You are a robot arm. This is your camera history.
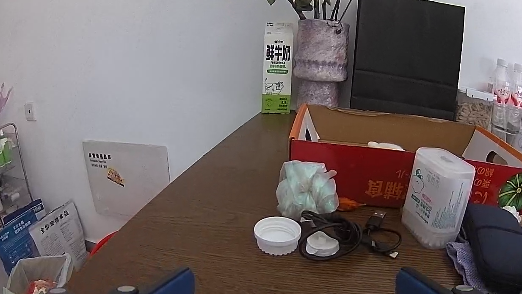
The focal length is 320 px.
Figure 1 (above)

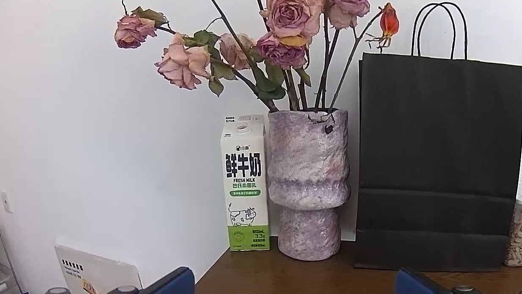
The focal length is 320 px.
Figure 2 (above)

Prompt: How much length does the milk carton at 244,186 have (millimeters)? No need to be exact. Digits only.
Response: 236

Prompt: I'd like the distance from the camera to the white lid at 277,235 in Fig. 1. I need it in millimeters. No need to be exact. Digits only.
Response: 277

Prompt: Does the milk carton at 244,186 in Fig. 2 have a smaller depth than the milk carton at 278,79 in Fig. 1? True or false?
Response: true

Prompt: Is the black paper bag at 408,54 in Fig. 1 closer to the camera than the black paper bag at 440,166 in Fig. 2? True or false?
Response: false

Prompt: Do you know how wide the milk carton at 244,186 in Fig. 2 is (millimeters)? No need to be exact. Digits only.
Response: 72

